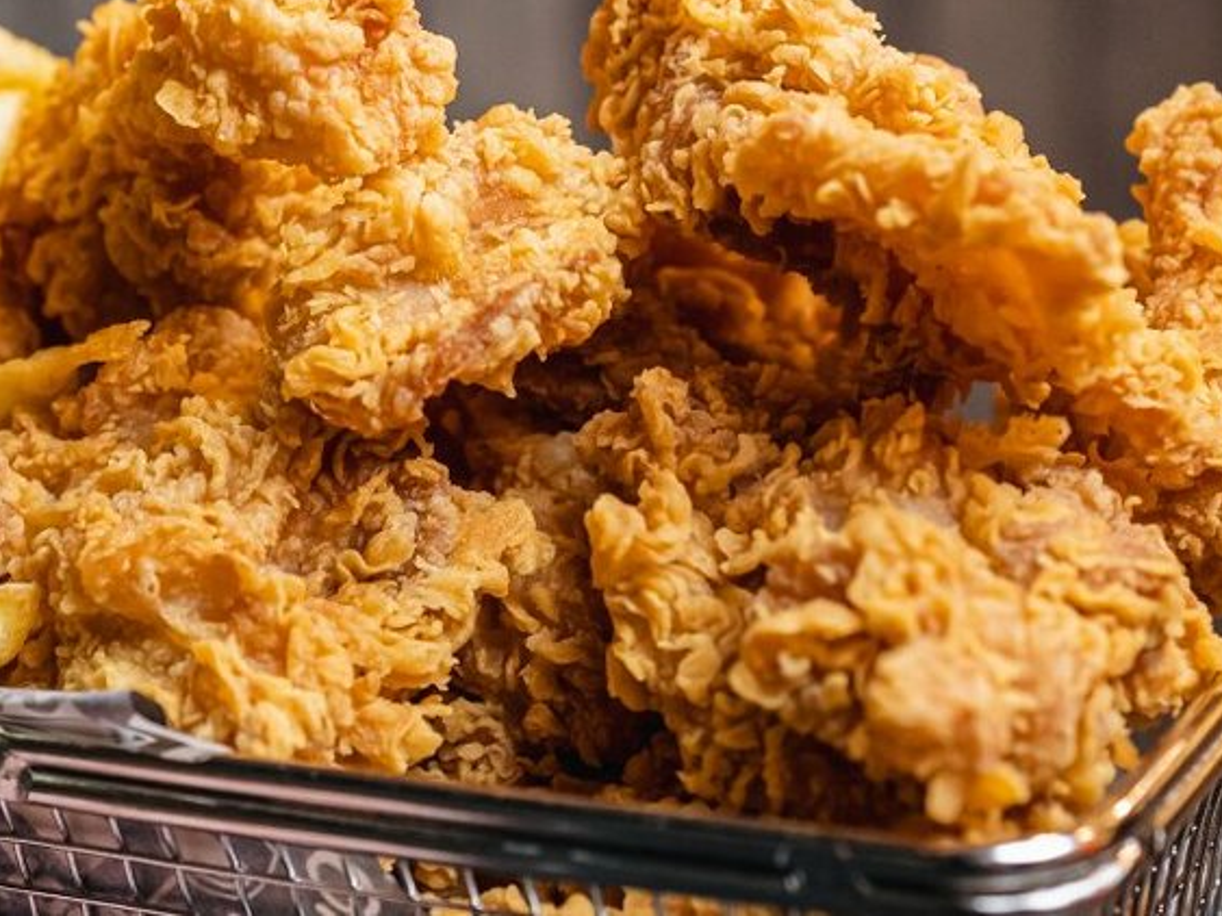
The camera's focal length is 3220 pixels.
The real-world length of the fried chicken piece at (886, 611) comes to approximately 76 millimetres.
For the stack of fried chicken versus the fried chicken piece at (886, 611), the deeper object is the stack of fried chicken.
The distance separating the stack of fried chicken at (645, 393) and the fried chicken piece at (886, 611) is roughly 66 millimetres.
